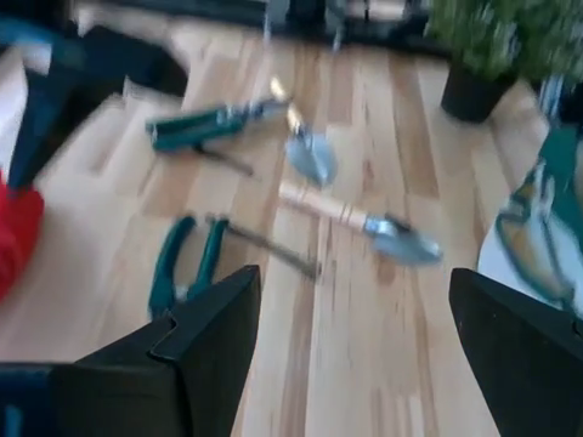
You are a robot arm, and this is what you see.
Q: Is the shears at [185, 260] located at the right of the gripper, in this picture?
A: No.
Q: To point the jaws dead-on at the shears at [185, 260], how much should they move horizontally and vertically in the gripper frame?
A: Left: 13.1 cm, then down: 9.6 cm.
